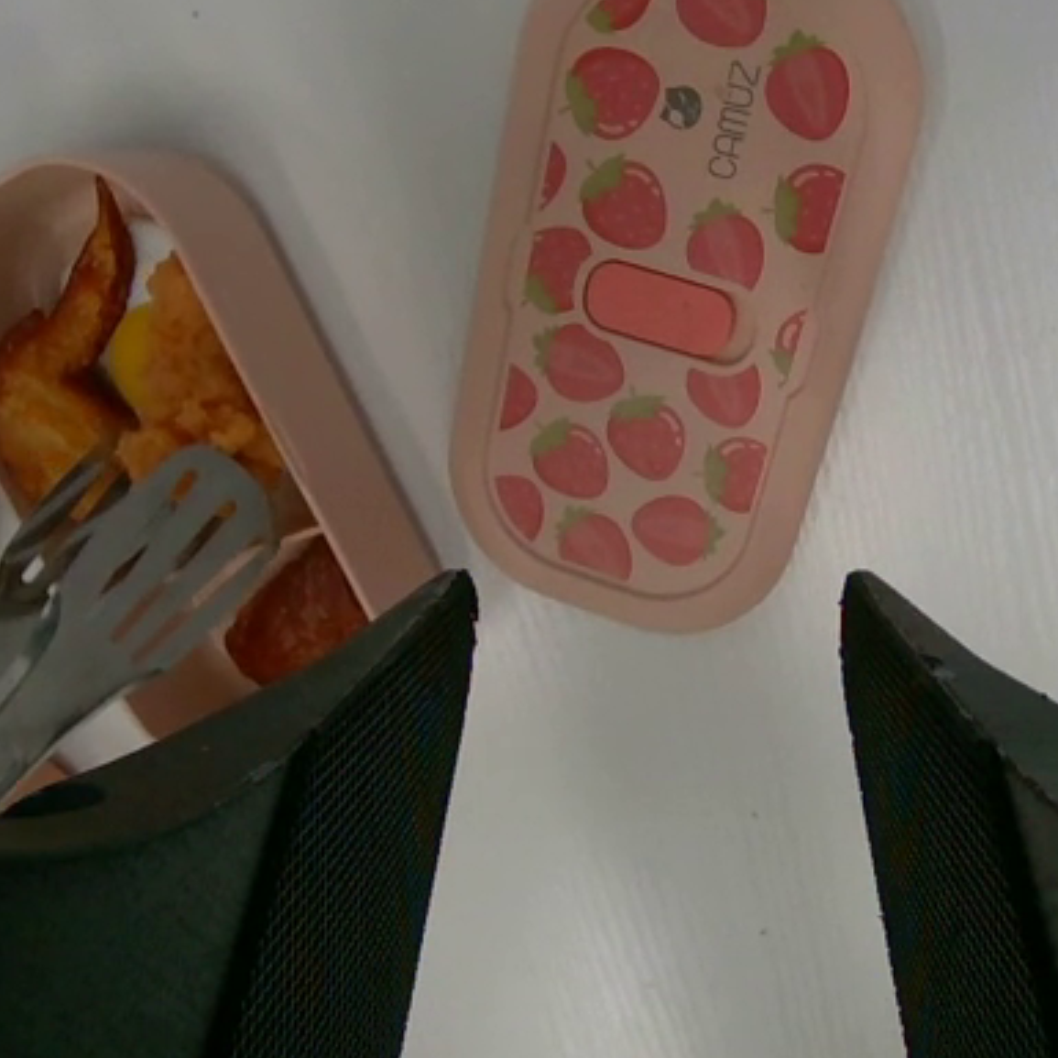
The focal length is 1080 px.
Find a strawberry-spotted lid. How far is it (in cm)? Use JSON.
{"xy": [715, 100], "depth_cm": 26.3}
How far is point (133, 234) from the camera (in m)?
0.316
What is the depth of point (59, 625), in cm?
25.6
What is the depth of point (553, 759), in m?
0.349
